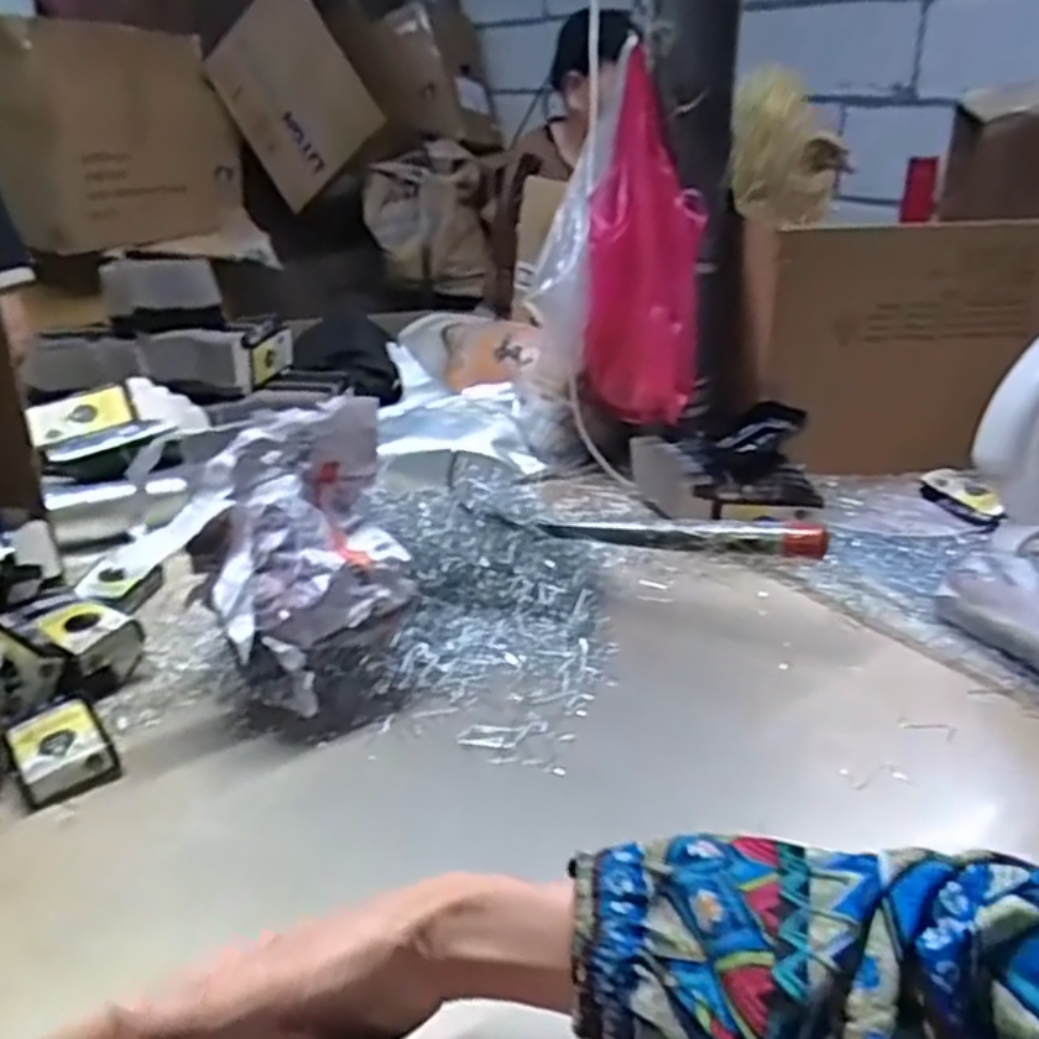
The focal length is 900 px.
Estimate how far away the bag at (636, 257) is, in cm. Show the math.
Opposite edges: (641, 43), (619, 419)
Real size: about 36.7 cm
Size in pixels = sqrt((641 - 619)^2 + (419 - 43)^2) = 377 px
Distance from the camera = focal length * real size / size in pixels = 900 * 36.7 / 377 = 87.6 cm
